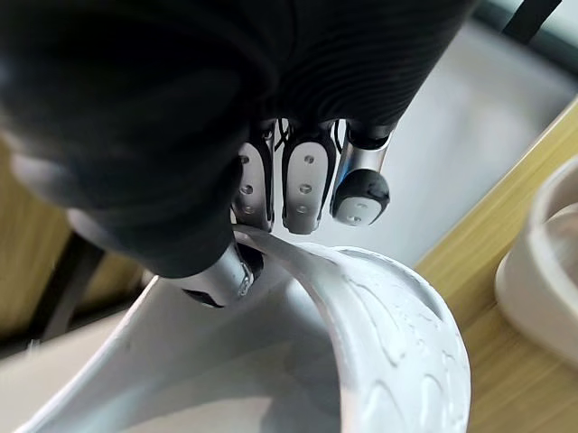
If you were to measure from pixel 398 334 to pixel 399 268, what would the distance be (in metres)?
0.04

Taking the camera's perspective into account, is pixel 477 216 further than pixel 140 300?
Yes

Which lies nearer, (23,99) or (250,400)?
(23,99)

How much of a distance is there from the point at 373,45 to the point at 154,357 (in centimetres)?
13.3

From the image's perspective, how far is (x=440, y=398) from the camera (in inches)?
3.47

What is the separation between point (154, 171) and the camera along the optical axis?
48 mm

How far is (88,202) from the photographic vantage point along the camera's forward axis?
0.162 feet

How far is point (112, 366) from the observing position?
109 millimetres

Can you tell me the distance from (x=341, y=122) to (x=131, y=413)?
0.485 feet

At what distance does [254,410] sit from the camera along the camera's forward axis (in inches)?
4.97

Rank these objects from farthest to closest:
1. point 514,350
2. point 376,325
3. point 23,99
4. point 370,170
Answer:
point 514,350, point 370,170, point 376,325, point 23,99

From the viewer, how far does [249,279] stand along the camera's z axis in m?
0.10

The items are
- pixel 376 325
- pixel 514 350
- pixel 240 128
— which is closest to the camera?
pixel 240 128

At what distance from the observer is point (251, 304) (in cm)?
13.6

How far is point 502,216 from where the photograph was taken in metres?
0.24

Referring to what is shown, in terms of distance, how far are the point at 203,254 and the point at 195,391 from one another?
3.63 inches

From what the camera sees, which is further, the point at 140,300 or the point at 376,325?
the point at 140,300

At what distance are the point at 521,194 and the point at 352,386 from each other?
0.838 ft

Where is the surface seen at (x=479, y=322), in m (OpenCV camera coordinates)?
(0.163, 0.080, 0.225)

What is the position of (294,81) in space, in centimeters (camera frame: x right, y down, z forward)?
(0.3, -3.3, 6.3)

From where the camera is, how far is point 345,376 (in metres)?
0.07

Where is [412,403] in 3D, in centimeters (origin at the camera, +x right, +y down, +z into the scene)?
(3.9, 5.3, 8.1)

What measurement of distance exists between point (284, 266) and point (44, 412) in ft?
0.35
